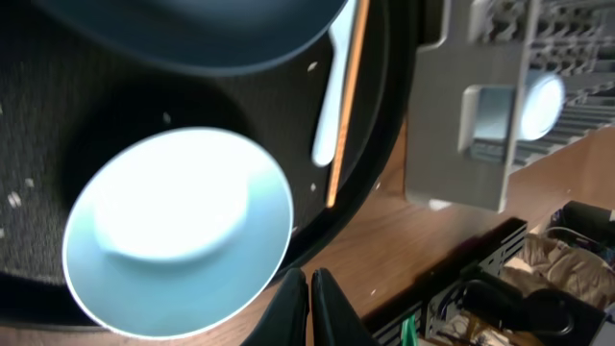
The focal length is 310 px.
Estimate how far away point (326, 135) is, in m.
0.25
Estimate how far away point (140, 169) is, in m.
0.19
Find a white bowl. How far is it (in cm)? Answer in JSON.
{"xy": [180, 224], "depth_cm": 20.7}
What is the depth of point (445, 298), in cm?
41.9
